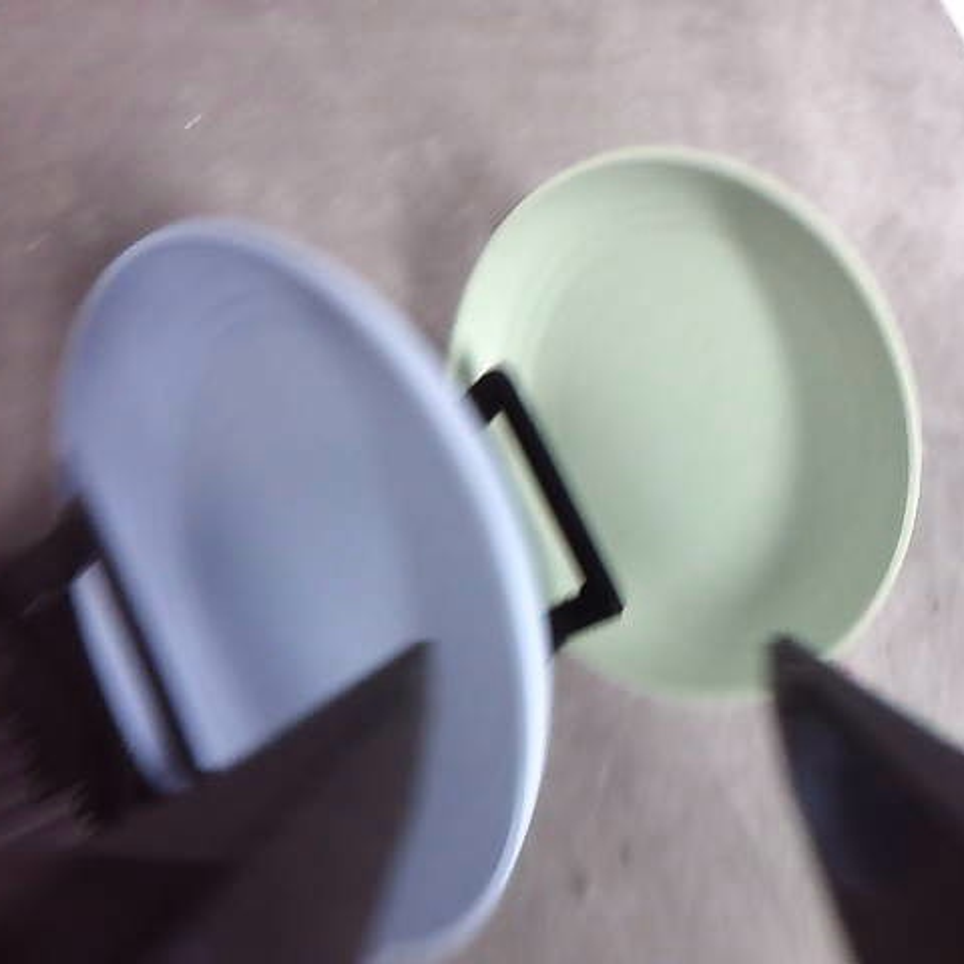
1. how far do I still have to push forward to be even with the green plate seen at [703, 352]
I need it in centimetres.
22.6 cm
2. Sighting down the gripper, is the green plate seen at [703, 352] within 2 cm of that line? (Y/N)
N
